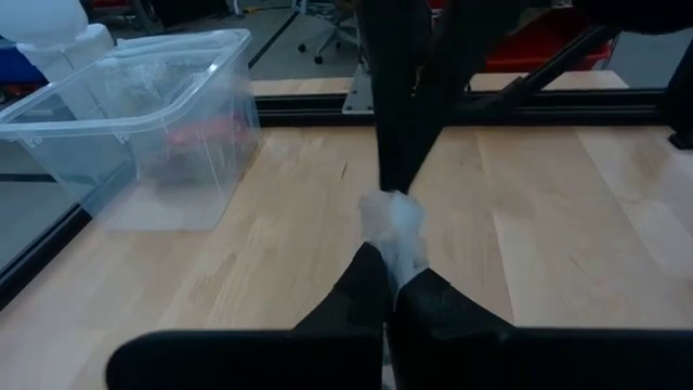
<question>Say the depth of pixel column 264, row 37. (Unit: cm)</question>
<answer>342.5 centimeters</answer>
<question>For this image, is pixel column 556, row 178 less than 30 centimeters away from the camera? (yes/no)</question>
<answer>No</answer>
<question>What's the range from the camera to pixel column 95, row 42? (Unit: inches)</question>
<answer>79.3 inches</answer>
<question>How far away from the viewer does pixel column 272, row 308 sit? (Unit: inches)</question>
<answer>12.3 inches</answer>
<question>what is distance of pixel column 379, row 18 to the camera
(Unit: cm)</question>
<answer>10.4 centimeters</answer>
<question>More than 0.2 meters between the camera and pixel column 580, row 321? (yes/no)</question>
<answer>Yes</answer>
